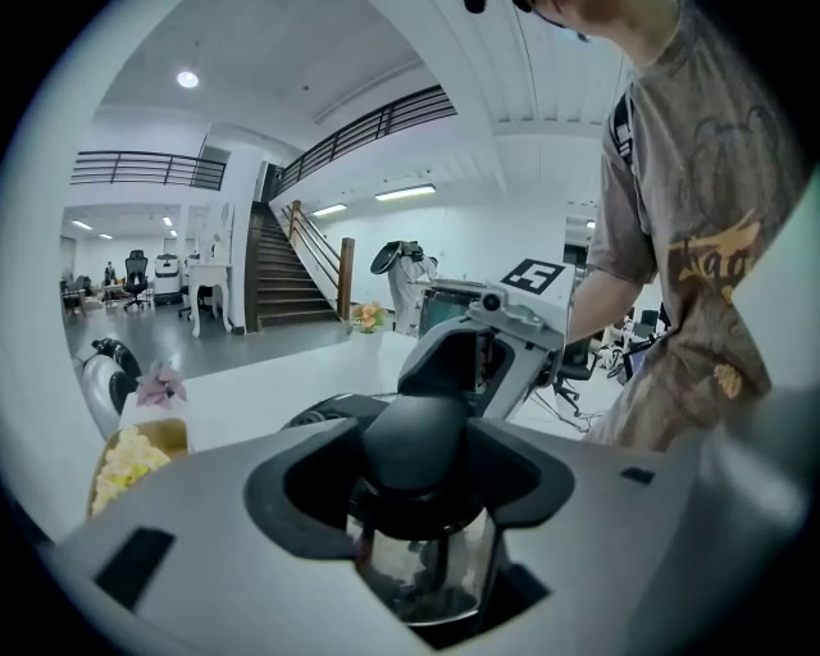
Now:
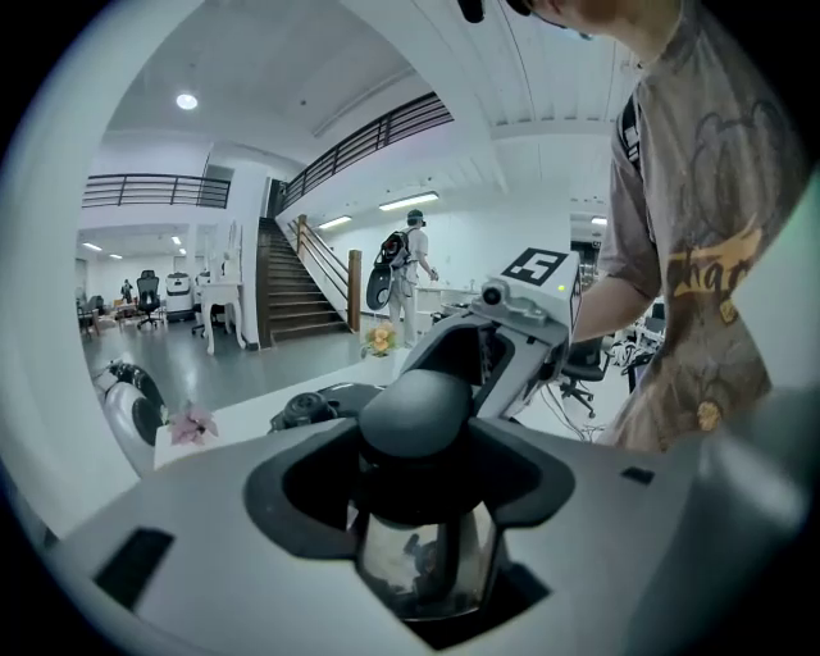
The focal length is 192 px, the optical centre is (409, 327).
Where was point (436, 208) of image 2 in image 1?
[432, 200]
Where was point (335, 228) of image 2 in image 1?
[329, 216]
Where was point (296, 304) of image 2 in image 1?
[285, 290]
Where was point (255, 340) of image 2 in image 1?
[241, 323]
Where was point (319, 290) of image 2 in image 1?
[310, 277]
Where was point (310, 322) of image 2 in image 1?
[299, 308]
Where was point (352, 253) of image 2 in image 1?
[345, 240]
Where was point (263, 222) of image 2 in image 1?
[256, 206]
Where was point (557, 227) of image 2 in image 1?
[552, 228]
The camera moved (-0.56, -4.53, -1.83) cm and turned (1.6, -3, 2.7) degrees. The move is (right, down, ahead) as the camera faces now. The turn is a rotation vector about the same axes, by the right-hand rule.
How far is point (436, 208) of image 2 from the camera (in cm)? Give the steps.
Same point in image 1: (432, 200)
Lens distortion: too large to triangulate
Depth ≈ 323.5 cm
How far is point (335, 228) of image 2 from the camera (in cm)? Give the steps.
Same point in image 1: (329, 216)
Lens distortion: too large to triangulate
Depth ≈ 485.9 cm
